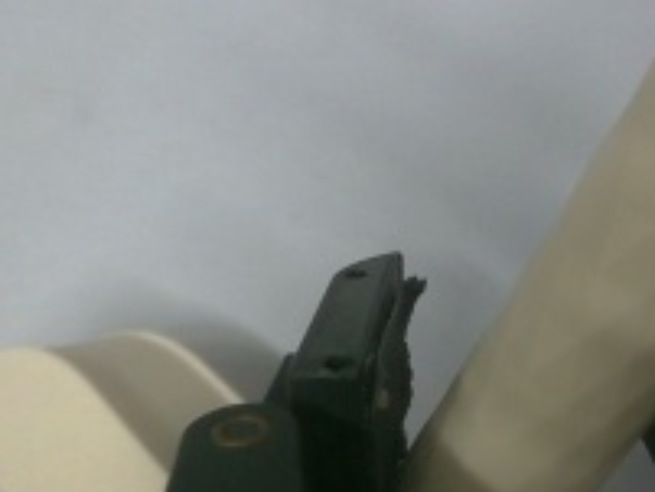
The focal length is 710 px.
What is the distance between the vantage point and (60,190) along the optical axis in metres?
0.170

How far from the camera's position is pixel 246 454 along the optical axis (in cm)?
6.9

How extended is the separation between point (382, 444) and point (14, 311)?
10.9cm

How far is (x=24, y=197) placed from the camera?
0.171 m

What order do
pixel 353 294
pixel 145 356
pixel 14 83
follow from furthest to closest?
pixel 14 83 > pixel 145 356 > pixel 353 294

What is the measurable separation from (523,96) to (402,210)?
0.126ft

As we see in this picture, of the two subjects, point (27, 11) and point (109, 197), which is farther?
point (27, 11)

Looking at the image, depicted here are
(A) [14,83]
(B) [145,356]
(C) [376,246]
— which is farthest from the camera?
(A) [14,83]

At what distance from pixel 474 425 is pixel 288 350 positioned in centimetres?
7.2

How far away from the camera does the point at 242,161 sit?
164 millimetres

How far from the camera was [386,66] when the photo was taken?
0.544 feet

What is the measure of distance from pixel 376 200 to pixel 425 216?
11 mm

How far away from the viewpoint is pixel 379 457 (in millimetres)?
77

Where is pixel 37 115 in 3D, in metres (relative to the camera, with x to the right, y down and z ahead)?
(-0.065, -0.030, 0.177)

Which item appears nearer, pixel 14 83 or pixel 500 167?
pixel 500 167

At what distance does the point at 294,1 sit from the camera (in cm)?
17.7

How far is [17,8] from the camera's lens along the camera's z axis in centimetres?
18.9

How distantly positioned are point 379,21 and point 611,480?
0.115 m

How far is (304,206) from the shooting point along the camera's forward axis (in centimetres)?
15.7

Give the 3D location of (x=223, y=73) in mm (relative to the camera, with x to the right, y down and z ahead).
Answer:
(-23, -40, 173)

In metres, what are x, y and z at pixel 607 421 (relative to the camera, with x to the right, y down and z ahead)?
(0.030, 0.019, 0.072)

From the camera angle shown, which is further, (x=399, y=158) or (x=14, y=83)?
(x=14, y=83)
